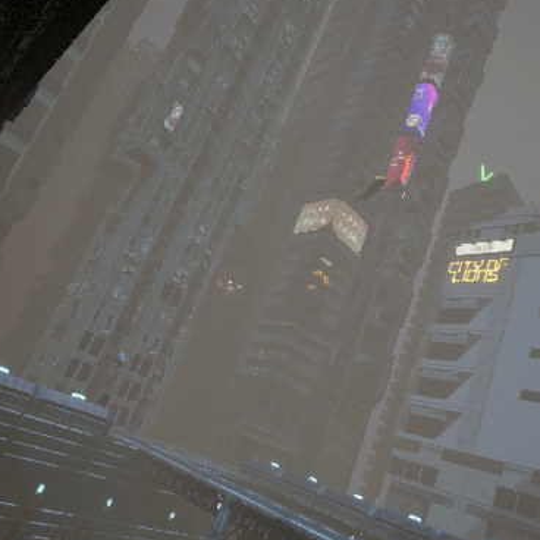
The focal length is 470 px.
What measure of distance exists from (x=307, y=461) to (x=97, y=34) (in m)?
60.6

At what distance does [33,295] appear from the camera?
6510cm

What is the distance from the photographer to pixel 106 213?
65.5 m

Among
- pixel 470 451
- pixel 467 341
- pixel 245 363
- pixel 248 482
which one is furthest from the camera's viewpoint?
pixel 245 363

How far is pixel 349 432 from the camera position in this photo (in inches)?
2847

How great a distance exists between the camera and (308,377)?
71.7 m

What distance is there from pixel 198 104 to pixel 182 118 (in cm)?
251

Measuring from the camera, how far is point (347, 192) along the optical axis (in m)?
80.1

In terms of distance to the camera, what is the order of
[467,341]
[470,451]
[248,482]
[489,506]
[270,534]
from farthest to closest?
1. [467,341]
2. [470,451]
3. [489,506]
4. [248,482]
5. [270,534]

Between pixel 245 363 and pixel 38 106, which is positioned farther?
pixel 245 363

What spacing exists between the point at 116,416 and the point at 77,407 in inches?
655

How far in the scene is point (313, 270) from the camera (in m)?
74.6

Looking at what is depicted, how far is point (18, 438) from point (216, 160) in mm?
41540

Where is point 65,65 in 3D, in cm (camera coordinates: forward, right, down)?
(5478, -2103, -2068)

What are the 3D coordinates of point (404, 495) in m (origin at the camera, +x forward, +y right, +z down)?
(60.57, 18.86, 31.60)

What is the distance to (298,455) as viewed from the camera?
6757 cm

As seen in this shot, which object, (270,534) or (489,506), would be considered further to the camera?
(489,506)

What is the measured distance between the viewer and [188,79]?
62551mm

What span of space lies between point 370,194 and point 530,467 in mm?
37334

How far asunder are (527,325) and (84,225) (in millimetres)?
62320

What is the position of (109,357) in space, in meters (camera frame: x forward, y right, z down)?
(53.36, -17.88, 10.13)

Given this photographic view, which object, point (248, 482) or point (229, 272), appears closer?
point (248, 482)

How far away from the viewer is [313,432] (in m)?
68.1
